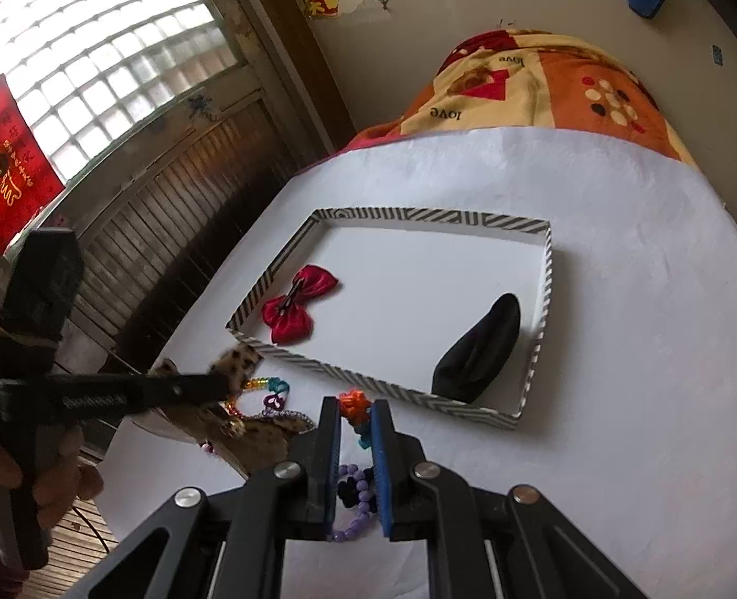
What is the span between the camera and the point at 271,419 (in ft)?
0.712

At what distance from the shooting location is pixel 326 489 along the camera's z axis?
0.069 meters

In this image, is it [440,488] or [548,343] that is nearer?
[440,488]

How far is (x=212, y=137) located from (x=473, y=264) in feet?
1.860

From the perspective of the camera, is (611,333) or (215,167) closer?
(611,333)

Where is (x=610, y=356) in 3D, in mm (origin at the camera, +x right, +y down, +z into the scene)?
(224, 47, 230)

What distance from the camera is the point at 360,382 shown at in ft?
0.915

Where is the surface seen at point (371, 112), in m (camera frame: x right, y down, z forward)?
(0.016, -0.536, 0.808)

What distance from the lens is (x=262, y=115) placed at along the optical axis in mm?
644

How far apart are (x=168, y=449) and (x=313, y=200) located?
45.2 cm

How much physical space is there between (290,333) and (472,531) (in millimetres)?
320

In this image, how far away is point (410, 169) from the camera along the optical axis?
1.532ft

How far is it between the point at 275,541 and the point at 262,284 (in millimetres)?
375

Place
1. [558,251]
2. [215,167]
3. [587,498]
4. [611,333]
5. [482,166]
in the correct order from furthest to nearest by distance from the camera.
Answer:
1. [215,167]
2. [482,166]
3. [558,251]
4. [611,333]
5. [587,498]

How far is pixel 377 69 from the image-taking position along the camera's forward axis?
2.241 feet

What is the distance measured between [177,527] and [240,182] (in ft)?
2.348

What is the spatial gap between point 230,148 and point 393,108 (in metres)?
0.449

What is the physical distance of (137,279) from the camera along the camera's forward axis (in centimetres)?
47.4

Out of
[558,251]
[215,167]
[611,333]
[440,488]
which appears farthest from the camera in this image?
[215,167]

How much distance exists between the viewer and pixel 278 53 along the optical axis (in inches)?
24.07

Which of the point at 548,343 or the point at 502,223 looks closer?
the point at 548,343

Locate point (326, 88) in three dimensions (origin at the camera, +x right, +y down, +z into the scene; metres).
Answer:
(-0.107, -0.585, 0.746)

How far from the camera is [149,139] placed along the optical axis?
0.429 metres
